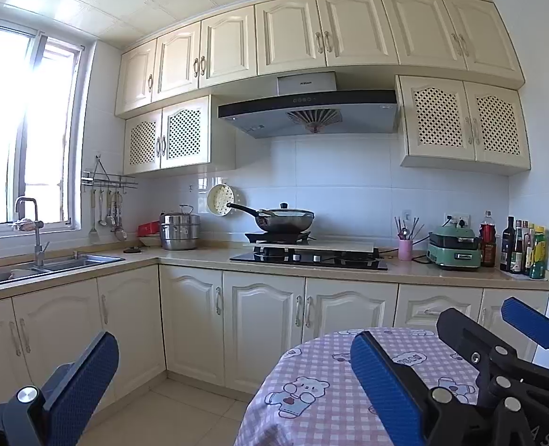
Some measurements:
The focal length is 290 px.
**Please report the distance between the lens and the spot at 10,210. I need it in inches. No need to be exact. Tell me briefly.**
In this image, the depth of the spot at 10,210 is roughly 44 inches.

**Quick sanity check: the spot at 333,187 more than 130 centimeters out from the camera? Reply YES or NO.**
YES

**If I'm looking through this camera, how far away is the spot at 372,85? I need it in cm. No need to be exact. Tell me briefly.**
Looking through the camera, the spot at 372,85 is about 145 centimeters away.

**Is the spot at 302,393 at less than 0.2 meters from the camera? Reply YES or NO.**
NO

